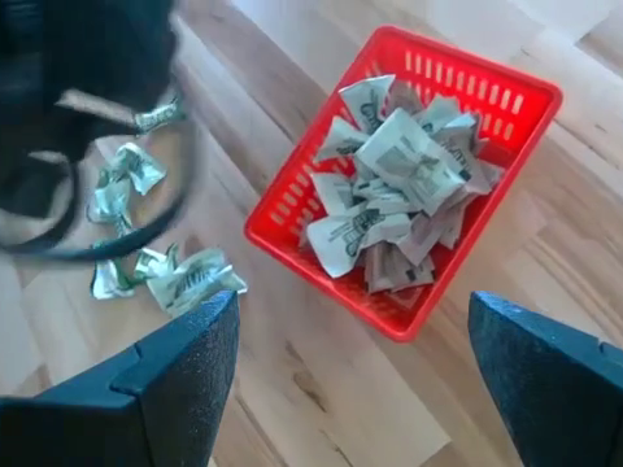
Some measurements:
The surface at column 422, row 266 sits 10.0 inches from the camera.
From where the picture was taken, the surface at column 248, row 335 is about 11.6 inches away.
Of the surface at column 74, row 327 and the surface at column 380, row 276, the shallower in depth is the surface at column 380, row 276.
